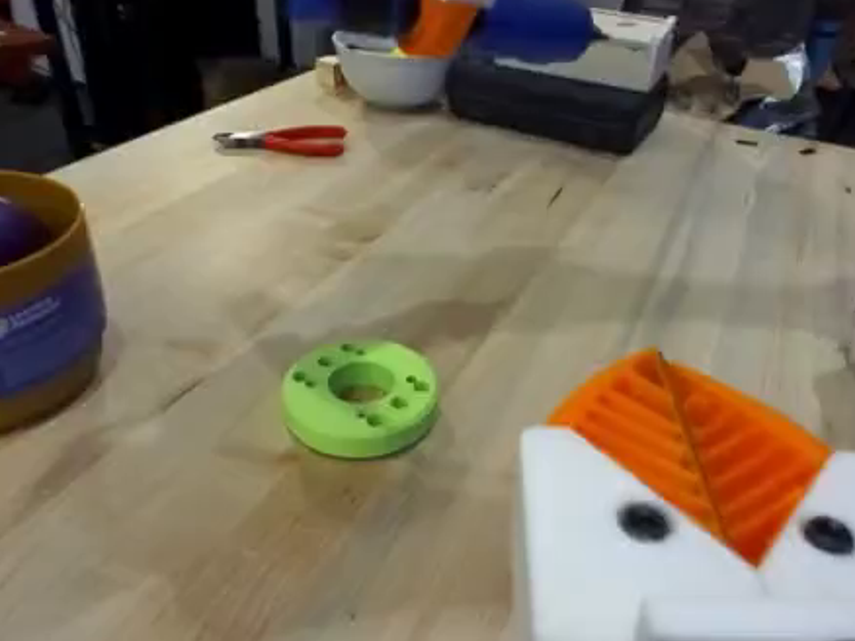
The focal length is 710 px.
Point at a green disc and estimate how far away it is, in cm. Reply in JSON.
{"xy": [360, 385], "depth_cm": 42.8}
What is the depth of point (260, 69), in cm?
233.4
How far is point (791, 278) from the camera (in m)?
0.593
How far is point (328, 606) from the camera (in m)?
0.315
